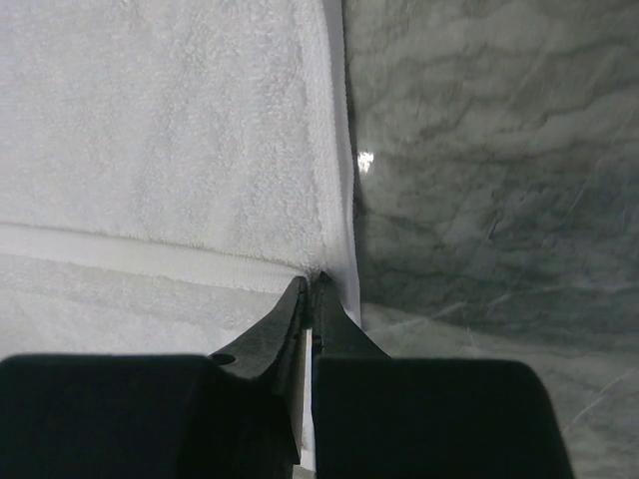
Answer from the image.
<question>At what distance from the camera does the spot at (188, 156) appear? (Unit: millimeters)</question>
<answer>Approx. 143 mm</answer>
<question>The spot at (616, 435): less than 300 mm from camera? Answer yes or no.</question>
<answer>Yes</answer>
<question>How far does the camera sit from the spot at (35, 276)? (Unit: millimeters)</question>
<answer>Approx. 217 mm</answer>
<question>Please tell me the depth of the spot at (549, 89) as seen from the camera. (Unit: millimeters)</question>
<answer>Approx. 98 mm</answer>
<question>Tell me the distance from the viewpoint to the spot at (292, 115). (Unit: millimeters)</question>
<answer>Approx. 121 mm</answer>
<question>What's the distance from my viewpoint to the spot at (22, 321)? (Unit: millimeters)</question>
<answer>Approx. 250 mm</answer>
<question>Tell me the distance from the viewpoint to the spot at (530, 153). (Unit: millimeters)</question>
<answer>Approx. 106 mm</answer>
<question>Compute the norm of the vector from the spot at (188, 156) to the spot at (22, 321). (Unit: millimeters)</question>
<answer>Approx. 200 mm</answer>
